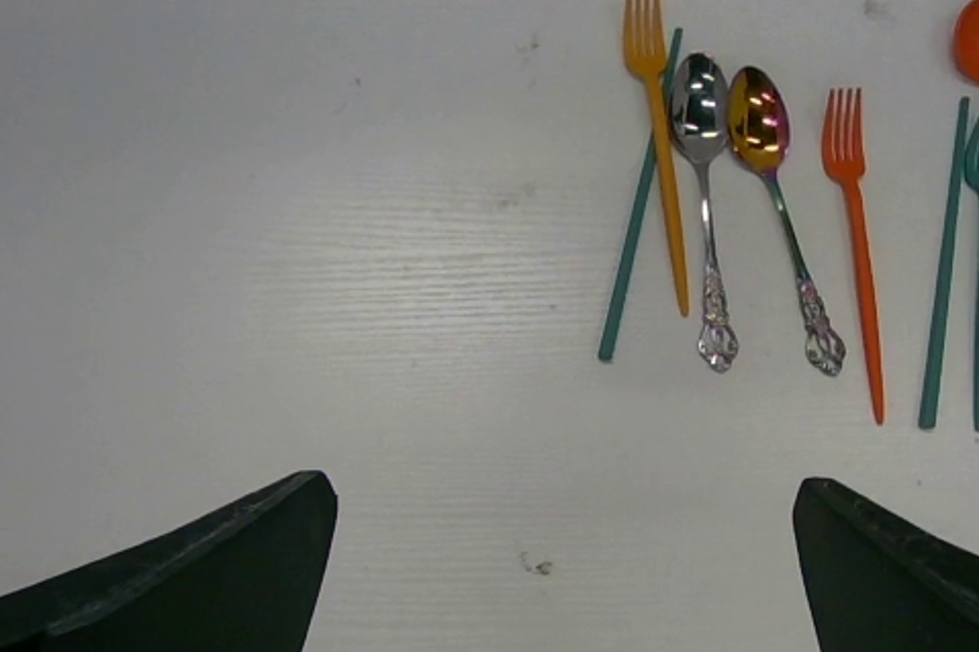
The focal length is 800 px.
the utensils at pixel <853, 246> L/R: Right
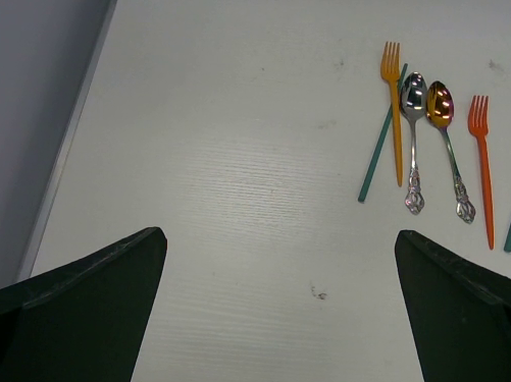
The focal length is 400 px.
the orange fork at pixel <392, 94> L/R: Right
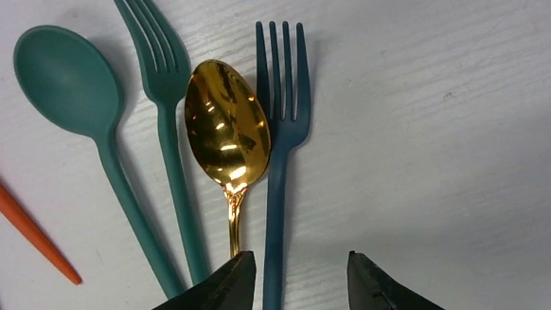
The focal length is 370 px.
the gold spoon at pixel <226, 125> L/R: Left
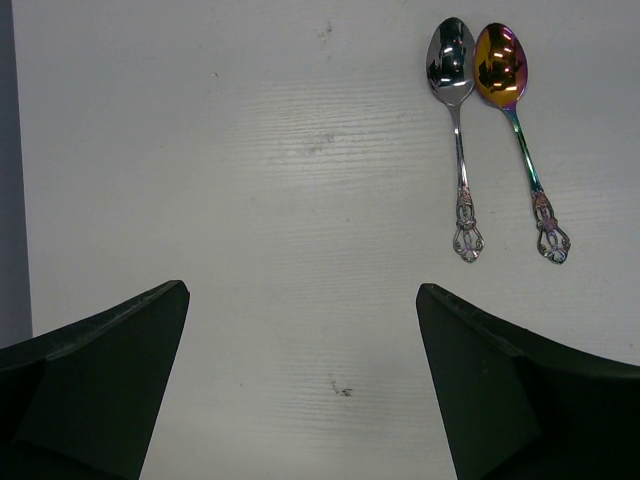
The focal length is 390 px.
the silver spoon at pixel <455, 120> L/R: Right
